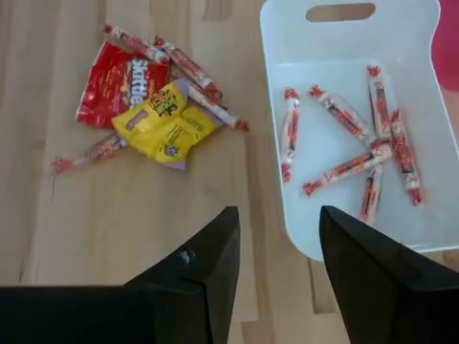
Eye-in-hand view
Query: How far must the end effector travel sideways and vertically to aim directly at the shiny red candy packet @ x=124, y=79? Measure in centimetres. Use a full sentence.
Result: Lining the jaws up with the shiny red candy packet @ x=124, y=79 requires a translation of 13.3 cm to the left and 3.3 cm up.
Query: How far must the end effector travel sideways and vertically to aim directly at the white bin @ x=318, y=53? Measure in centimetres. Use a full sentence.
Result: Lining the jaws up with the white bin requires a translation of 4.6 cm to the right and 5.6 cm up.
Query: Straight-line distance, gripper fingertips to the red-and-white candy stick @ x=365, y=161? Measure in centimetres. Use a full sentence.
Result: The gap from the gripper tips to the red-and-white candy stick @ x=365, y=161 is around 16.9 cm.
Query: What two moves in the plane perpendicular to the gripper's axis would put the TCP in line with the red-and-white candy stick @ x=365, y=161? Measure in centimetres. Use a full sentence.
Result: The alignment correction needed for the red-and-white candy stick @ x=365, y=161 in the tool frame is 7.8 cm to the right and 2.8 cm down.
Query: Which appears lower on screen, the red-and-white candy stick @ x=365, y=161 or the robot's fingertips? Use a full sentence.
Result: In the shot, the robot's fingertips appear lower than the red-and-white candy stick @ x=365, y=161.
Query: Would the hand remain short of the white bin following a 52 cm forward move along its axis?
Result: No.
